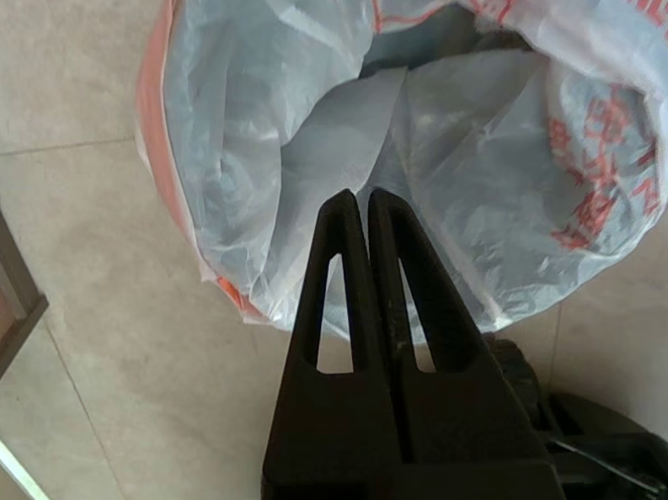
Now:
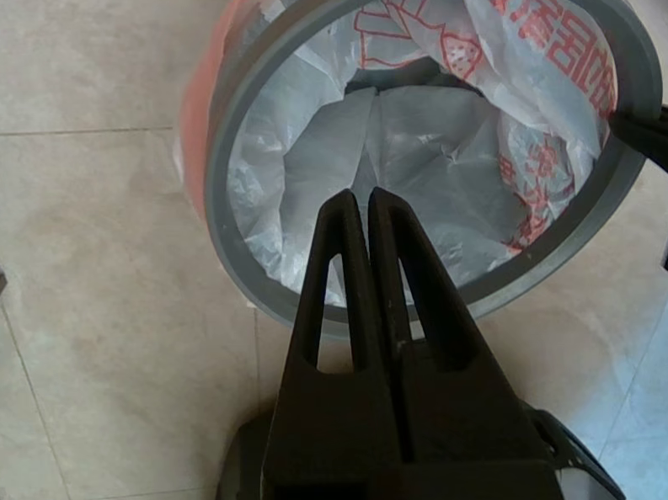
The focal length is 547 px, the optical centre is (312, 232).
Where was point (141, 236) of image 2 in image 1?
[177, 249]
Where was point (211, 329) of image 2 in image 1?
[260, 345]
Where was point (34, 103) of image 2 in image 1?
[52, 116]
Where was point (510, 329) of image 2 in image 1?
[604, 334]
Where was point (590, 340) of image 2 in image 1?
out of view
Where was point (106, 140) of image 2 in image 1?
[129, 149]
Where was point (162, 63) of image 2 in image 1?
hidden
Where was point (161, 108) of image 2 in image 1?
hidden
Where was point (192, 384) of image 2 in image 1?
[246, 403]
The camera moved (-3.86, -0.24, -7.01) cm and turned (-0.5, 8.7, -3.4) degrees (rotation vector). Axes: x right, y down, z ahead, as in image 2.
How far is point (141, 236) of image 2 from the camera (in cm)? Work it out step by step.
Same point in image 1: (177, 249)
Lens distortion: small
Corrected for the turn = (177, 249) rotated by (0.5, -8.7, 3.4) degrees = (84, 234)
Disparity in x = 84 - 141 = -57 px
Pixels from centre = 84 - 312 = -228 px
Depth = (focal length · move right - pixels from centre · move ahead) / disparity = (547 · (-3.86) - (-228) · (-7.01)) / (-57) = (-2111.42 - 1598.28) / (-57) = -3709.7 / (-57) = 65.1 cm
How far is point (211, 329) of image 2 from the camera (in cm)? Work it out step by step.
Same point in image 1: (260, 345)
Lens distortion: small
Corrected for the turn = (260, 345) rotated by (0.5, -8.7, 3.4) degrees = (168, 337)
Disparity in x = 168 - 211 = -43 px
Pixels from centre = 168 - 312 = -144 px
Depth = (focal length · move right - pixels from centre · move ahead) / disparity = (547 · (-3.86) - (-144) · (-7.01)) / (-43) = (-2111.42 - 1009.44) / (-43) = -3120.86 / (-43) = 72.6 cm
